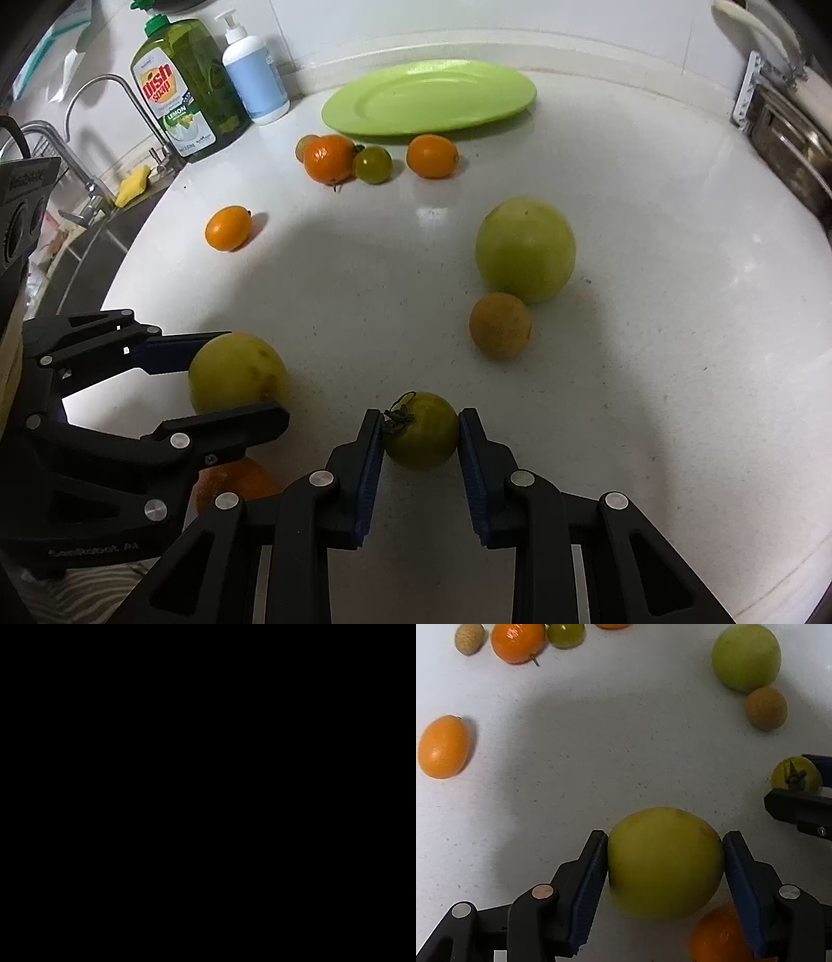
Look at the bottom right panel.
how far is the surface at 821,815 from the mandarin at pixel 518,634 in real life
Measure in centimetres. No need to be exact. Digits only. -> 21
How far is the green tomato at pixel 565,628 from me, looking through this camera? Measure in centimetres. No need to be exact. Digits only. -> 18
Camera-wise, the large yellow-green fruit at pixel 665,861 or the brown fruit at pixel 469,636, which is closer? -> large yellow-green fruit
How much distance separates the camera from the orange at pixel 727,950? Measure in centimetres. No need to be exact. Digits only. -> 10
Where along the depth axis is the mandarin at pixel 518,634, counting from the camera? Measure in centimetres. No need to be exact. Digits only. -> 16
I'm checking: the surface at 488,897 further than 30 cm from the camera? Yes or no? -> No
